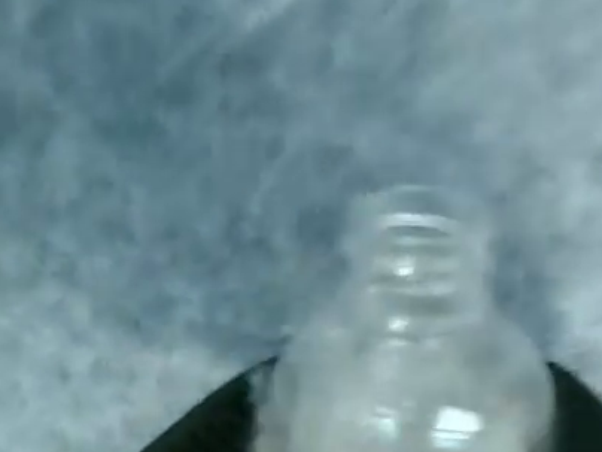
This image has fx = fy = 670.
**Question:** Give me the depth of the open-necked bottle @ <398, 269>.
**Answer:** Roughly 10.4 cm from the viewpoint.

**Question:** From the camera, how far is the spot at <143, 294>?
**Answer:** The spot at <143, 294> sits about 12.3 cm away.

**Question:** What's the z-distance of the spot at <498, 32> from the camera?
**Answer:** 9.6 cm, roughly.

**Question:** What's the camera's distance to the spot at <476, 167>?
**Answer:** I'd estimate 10.4 cm.

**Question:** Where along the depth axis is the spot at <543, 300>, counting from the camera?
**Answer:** Somewhere near 11.2 cm.

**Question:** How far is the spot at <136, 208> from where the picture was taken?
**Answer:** 11.6 cm, roughly.

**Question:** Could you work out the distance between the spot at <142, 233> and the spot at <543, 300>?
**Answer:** About 7.0 cm, straight-line.

